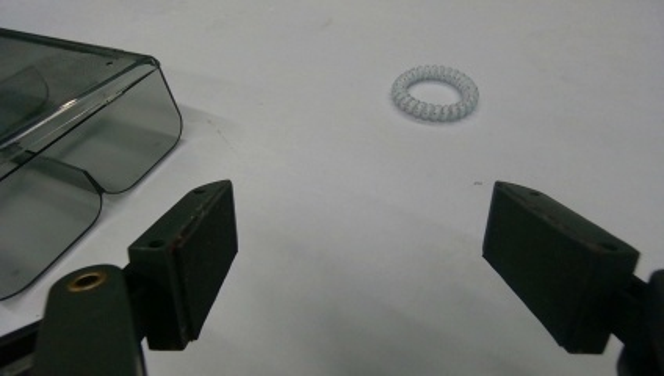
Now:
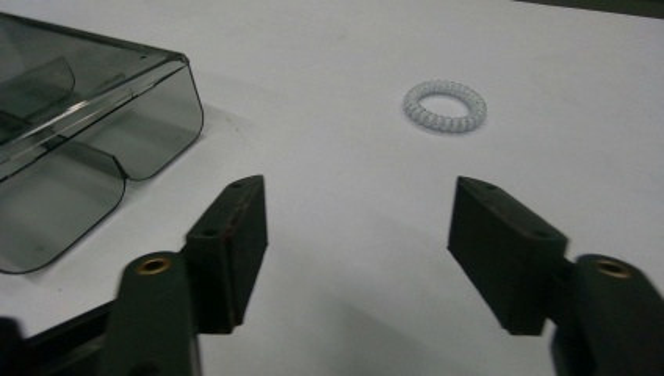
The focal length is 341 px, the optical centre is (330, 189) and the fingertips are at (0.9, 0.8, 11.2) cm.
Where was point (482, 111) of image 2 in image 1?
[474, 96]
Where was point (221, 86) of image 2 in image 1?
[201, 86]
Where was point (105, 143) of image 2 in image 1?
[80, 154]
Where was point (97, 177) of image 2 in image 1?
[74, 192]
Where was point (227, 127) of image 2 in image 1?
[209, 129]
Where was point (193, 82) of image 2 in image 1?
[166, 85]
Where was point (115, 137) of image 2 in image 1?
[92, 146]
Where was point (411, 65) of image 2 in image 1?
[398, 50]
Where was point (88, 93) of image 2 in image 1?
[61, 102]
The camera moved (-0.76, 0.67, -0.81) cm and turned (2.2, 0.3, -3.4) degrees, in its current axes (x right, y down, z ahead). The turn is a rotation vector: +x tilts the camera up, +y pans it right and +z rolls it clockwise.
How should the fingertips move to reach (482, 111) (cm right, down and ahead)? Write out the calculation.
Same point in image 1: (474, 96)
Lens distortion: small
Without the rotation = (474, 96) rotated by (-2.2, -0.3, 3.4) degrees = (475, 119)
Disparity in y = 119 - 111 = 8 px, too small to triangulate
Estimated depth: about 22.2 cm
Right of the camera = (x - centre x) * depth / focal length = (482 - 330) * 22.2 / 341 = 9.9 cm
Down from the camera = (y - centre y) * depth / focal length = (111 - 189) * 22.2 / 341 = -5.1 cm
Offset = (right, down, depth) - fingertips = (9.9, -5.1, 22.2) - (0.9, 0.8, 11.2) = (9.0, -5.9, 11.0) cm
Between the fingers? no
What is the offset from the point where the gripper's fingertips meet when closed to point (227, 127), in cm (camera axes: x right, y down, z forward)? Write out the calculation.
Same point in image 1: (209, 129)
Lens distortion: small
Without the rotation = (209, 129) rotated by (-2.2, -0.3, 3.4) degrees = (211, 135)
Disparity in x = 211 - 227 = -16 px
Pixels from centre = 211 - 330 = -119 px
Depth = (focal length * move right - pixels from centre * move ahead) / disparity = (341 * (-0.76) - (-119) * (-0.81)) / (-16) = (-259.16 - 96.39) / (-16) = -355.55 / (-16) = 22.2 cm
Right of the camera = (x - centre x) * depth / focal length = (227 - 330) * 22.2 / 341 = -6.7 cm
Down from the camera = (y - centre y) * depth / focal length = (127 - 189) * 22.2 / 341 = -4.0 cm
Offset = (right, down, depth) - fingertips = (-6.7, -4.0, 22.2) - (0.9, 0.8, 11.2) = (-7.6, -4.8, 11.0) cm
Between the fingers? no
